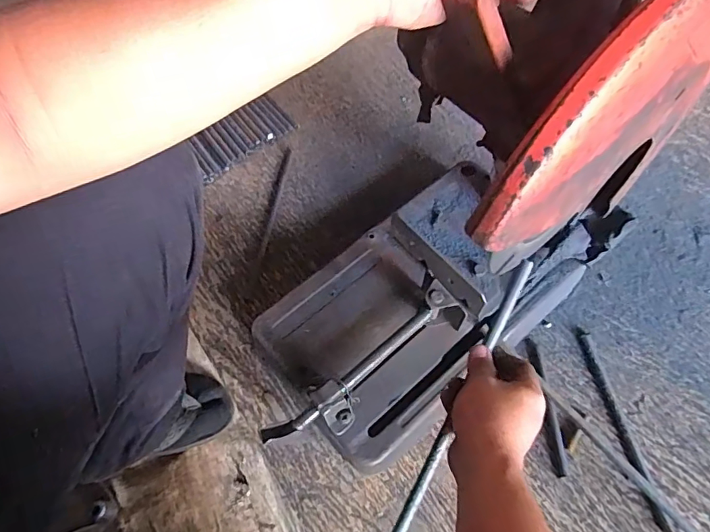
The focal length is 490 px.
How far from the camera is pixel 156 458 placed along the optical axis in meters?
0.649

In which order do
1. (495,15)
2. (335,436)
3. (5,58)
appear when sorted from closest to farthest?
1. (5,58)
2. (495,15)
3. (335,436)

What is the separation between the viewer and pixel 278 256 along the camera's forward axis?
2.640 feet

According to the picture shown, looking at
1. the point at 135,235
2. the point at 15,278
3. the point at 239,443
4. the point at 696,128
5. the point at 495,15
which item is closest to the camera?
the point at 495,15

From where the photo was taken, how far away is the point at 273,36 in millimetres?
273

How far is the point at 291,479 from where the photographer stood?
2.104ft

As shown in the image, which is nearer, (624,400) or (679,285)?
(624,400)

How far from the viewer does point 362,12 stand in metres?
0.272

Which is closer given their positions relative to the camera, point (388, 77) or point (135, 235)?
point (135, 235)

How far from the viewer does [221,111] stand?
305mm

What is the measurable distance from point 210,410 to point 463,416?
1.278 feet

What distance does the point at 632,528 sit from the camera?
603 mm

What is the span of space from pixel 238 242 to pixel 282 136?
0.724 feet

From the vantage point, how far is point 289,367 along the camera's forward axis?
0.643 m

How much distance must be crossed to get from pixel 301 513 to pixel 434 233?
0.420 m

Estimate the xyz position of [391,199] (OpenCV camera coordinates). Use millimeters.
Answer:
(63, -114, 839)

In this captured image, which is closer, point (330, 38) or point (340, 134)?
point (330, 38)

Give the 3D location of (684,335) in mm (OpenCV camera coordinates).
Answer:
(480, 101, 713)

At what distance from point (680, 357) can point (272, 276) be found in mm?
615

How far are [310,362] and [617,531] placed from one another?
433 mm

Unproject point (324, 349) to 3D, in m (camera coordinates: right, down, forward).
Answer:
(-0.040, 0.111, 0.651)

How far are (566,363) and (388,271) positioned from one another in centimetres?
28.7

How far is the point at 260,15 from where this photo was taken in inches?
10.39
